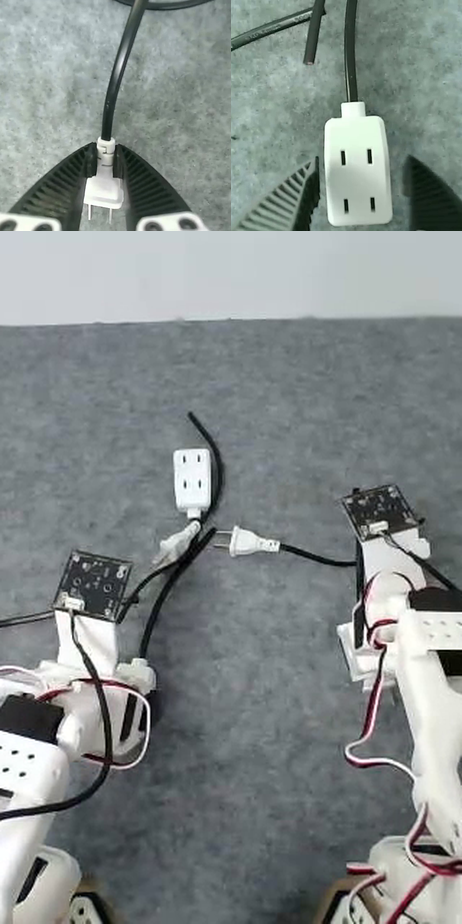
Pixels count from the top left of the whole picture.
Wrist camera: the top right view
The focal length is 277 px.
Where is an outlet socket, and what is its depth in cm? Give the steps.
Position in the image: (357, 181)
Edges: (352, 102), (360, 224)
Apparent size = √((360 - 352)² + (224 - 102)²) = 122 px
Real size ≈ 5.7 cm
Distance from the camera = focal length × real size / apparent size = 277 × 5.7 / 122 = 12.9 cm
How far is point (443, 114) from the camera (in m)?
0.15
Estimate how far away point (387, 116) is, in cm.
14.9
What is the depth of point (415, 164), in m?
0.12
